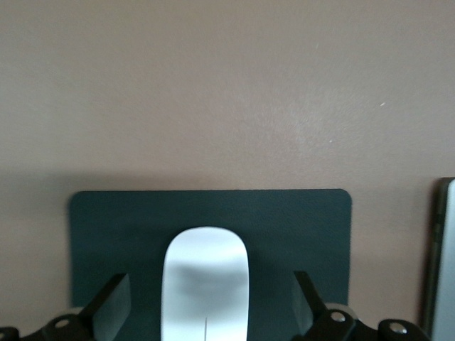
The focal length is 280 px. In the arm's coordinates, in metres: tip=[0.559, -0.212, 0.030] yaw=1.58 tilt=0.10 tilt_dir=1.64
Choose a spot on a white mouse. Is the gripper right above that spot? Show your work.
White mouse: pixel (206, 277)
Spot straight below the gripper: (211, 261)
Error right in the image ≈ -0.004 m
Error up in the image ≈ -0.011 m
Image right, in the arm's axes = (cos(yaw), sin(yaw)) = (cos(1.58), sin(1.58)) = (-0.009, 1.000)
Image up, in the arm's axes = (-sin(yaw), cos(yaw)) = (-1.000, -0.009)
Move = error right × image right + error up × image up = -0.004 × (-0.009, 1.000) + (-0.011) × (-1.000, -0.009) = (0.011, -0.004) m
Goal = tip + move = (0.559, -0.212) + (0.011, -0.004) = (0.570, -0.216) m
Distance to move = √(0.011² + (-0.004)²) = 0.012 m
Lined up (within 0.02 m)? 0.012 < 0.02, so yes
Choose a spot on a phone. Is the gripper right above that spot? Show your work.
Phone: pixel (438, 321)
Spot straight below the gripper: (211, 261)
Error right in the image ≈ 0.176 m
Error up in the image ≈ -0.062 m
Image right, in the arm's axes = (cos(yaw), sin(yaw)) = (cos(1.58), sin(1.58)) = (-0.009, 1.000)
Image up, in the arm's axes = (-sin(yaw), cos(yaw)) = (-1.000, -0.009)
Move = error right × image right + error up × image up = 0.176 × (-0.009, 1.000) + (-0.062) × (-1.000, -0.009) = (0.060, 0.177) m
Goal = tip + move = (0.559, -0.212) + (0.060, 0.177) = (0.619, -0.035) m
Distance to move = √(0.060² + 0.177²) = 0.187 m
Lined up (within 0.02 m)? 0.187 ≥ 0.02, so no
